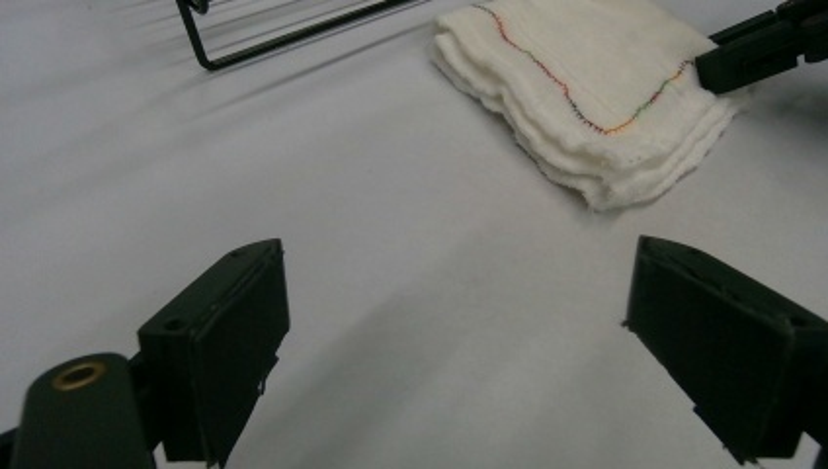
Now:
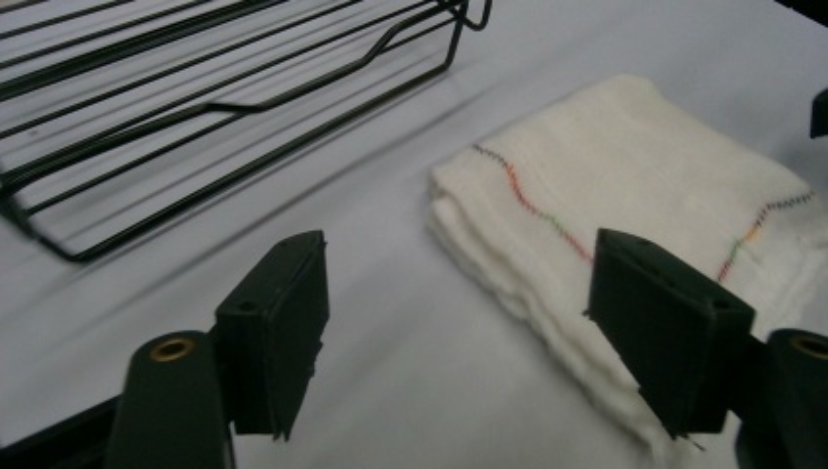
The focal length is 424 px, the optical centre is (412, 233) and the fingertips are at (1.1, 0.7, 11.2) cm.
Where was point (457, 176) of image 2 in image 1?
[456, 18]
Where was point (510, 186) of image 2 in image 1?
[497, 29]
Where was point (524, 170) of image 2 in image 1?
[509, 21]
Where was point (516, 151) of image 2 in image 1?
[504, 8]
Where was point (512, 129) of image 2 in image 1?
out of view
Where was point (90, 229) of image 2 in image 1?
[221, 49]
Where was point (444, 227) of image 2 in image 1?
[443, 55]
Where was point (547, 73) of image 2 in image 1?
out of view
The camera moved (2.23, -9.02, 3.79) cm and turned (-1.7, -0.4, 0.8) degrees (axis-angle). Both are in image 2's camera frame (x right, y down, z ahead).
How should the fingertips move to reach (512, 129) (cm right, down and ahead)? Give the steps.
Match in image 1: out of view, so can't triangulate
Depth ≈ 20.8 cm
Right of the camera = (x - centre x) · depth / focal length = (512 - 412) · 20.8 / 424 = 4.9 cm
Down from the camera = (y - centre y) · depth / focal length = (129 - 233) · 20.8 / 424 = -5.1 cm
From the fingertips = (right, down, depth) - fingertips = (4.9, -5.1, 20.8) - (1.1, 0.7, 11.2) = (3.8, -5.8, 9.6) cm
Between the fingers? no
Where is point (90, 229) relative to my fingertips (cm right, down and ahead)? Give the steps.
Match in image 1: (221, 49)
Lens distortion: small
Without the rotation = (221, 49) rotated by (1.7, 0.4, -0.8) degrees = (219, 37)
Parallax in y = 37 - 229 = -192 px
Pixels from centre = 37 - 233 = -196 px
Depth = (focal length · move down - pixels from centre · move ahead) / parallax = (424 · (-9.02) - (-196) · 3.79) / (-192) = (-3824.48 - (-742.84)) / (-192) = -3081.64 / (-192) = 16.1 cm
Right of the camera ≈ -12.4 cm
Down from the camera ≈ -0.2 cm
From the fingertips = (right, down, depth) - fingertips = (-12.4, -0.2, 16.1) - (1.1, 0.7, 11.2) = (-13.5, -0.9, 4.9) cm
Between the fingers? no
